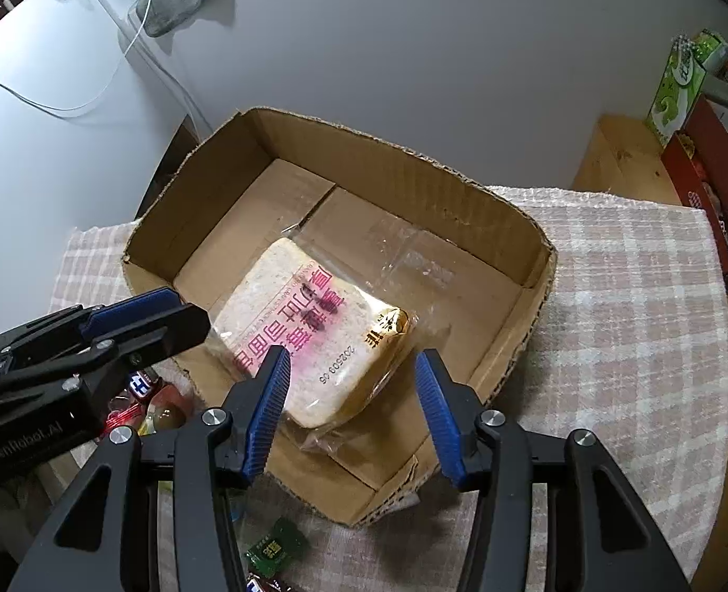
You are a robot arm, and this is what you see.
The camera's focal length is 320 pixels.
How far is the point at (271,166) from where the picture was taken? Roughly 269 mm.
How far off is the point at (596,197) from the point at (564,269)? It comes to 74 mm.
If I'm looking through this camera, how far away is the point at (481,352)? Around 179 mm.
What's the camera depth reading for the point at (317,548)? About 161 mm from the camera.
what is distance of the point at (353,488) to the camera Depth: 155 mm.
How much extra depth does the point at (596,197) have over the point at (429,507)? Close to 34 mm.
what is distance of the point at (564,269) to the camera Estimated at 186 mm.
